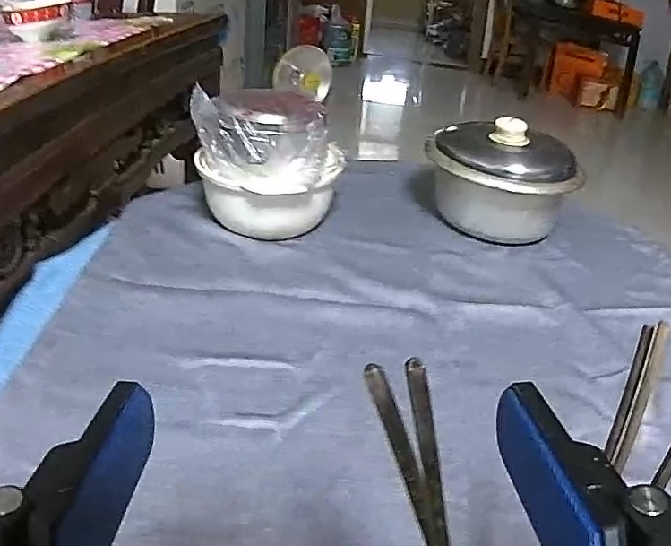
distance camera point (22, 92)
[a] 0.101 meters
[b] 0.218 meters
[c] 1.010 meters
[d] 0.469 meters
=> d
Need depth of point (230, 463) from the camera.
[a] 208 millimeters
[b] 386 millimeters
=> b
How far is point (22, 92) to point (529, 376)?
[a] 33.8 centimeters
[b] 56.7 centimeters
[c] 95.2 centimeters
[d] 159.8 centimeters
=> b
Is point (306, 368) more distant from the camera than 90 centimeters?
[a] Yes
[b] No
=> b
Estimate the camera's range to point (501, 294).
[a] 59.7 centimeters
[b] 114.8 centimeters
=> a
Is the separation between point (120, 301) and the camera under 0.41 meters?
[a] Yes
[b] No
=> b
